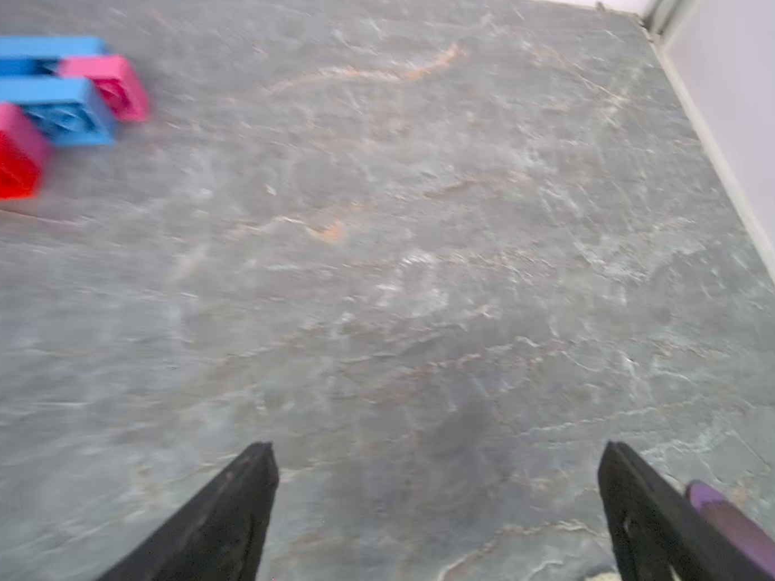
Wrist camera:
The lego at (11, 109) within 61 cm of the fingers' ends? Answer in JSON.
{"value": true}
